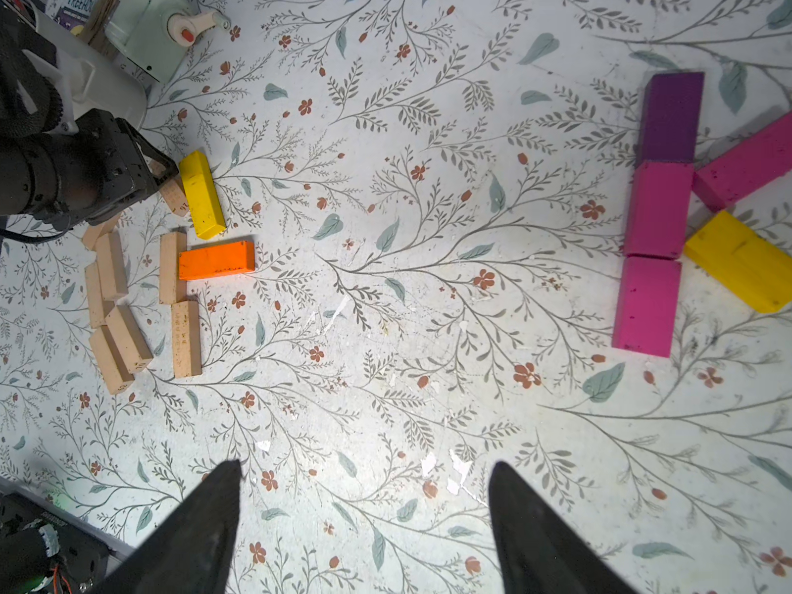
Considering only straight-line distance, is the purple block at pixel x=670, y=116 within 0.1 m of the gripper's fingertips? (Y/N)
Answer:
N
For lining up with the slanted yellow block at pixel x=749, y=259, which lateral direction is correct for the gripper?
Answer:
right
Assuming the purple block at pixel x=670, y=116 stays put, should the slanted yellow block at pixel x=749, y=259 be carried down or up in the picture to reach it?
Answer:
up
